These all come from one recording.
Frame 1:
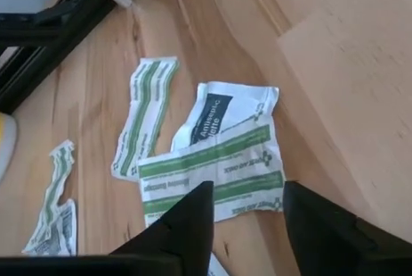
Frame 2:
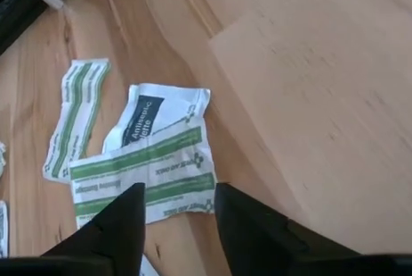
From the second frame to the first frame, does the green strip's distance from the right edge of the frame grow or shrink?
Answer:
shrink
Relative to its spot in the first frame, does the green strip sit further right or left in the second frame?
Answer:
left
